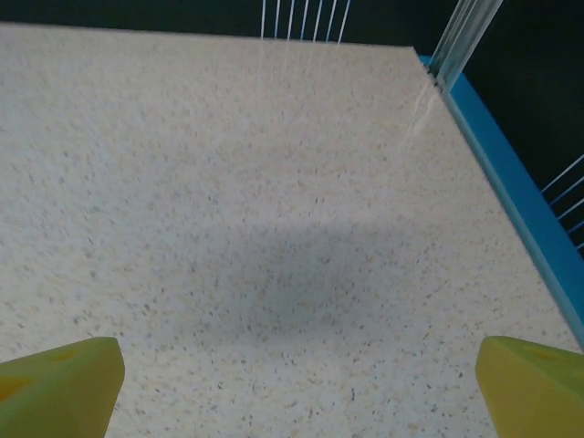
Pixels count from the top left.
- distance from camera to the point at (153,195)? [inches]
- 12.5 inches
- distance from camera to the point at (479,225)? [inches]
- 13.8 inches
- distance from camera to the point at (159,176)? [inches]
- 13.0 inches
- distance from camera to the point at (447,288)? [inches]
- 12.0 inches
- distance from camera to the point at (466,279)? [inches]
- 12.3 inches
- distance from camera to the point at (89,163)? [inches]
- 12.9 inches
